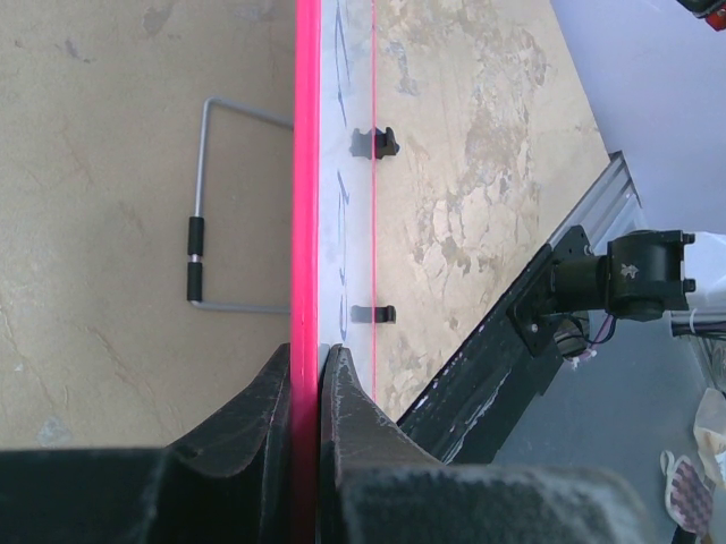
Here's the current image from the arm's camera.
[request] Which is closer to the camera if you compare the surface at (x=212, y=134) and the surface at (x=45, y=337)?
[reply] surface at (x=45, y=337)
[request] From the surface at (x=30, y=210), how far is the surface at (x=25, y=30), in m? Just the number.
[reply] 0.110
[request] How far from the camera would you say the surface at (x=25, y=30) is, in m? Just the number.
[reply] 0.280
[request] Is the gap between the camera and the surface at (x=709, y=206) smaller than 1.5 m? (Y/N)
[reply] Y.
[request] Where along the depth axis is the surface at (x=30, y=210), counting from the camera, in m? Just the number.
[reply] 0.272
